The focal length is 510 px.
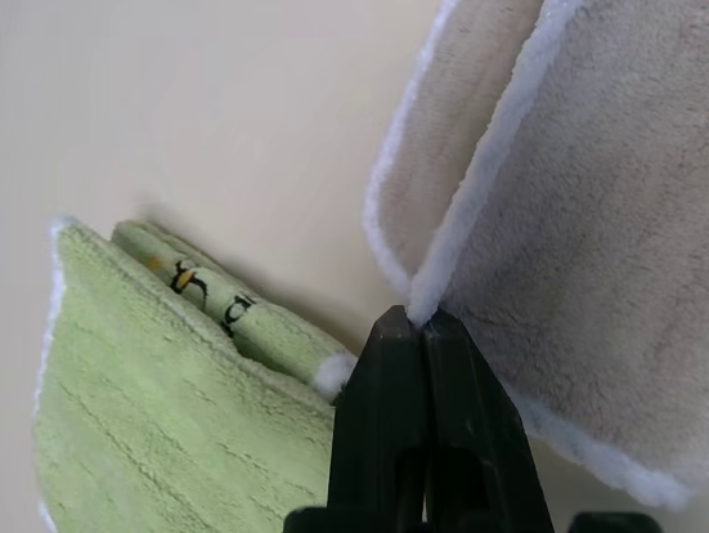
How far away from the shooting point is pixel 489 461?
0.071m

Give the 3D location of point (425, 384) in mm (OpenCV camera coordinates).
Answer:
(12, 20, 87)

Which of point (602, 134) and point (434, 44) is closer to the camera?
point (602, 134)

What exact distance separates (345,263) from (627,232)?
0.326 ft

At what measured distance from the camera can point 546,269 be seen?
13.0 cm

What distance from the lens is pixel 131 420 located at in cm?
18.0

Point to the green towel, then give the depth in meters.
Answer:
(174, 406), 0.168 meters

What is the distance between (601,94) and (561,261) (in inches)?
1.66

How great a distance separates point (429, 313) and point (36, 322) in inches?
10.54

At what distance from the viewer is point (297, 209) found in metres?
0.203

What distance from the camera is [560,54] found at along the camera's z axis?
127 mm

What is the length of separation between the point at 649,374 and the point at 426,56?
12.2 cm

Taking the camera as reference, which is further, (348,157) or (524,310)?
(348,157)

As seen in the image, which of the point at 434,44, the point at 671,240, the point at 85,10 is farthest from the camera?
the point at 85,10

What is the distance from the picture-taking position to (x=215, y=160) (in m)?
0.225

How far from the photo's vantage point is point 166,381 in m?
0.168

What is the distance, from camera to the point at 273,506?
0.157 meters

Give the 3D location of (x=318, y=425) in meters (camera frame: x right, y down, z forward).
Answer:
(-0.010, 0.046, 0.148)
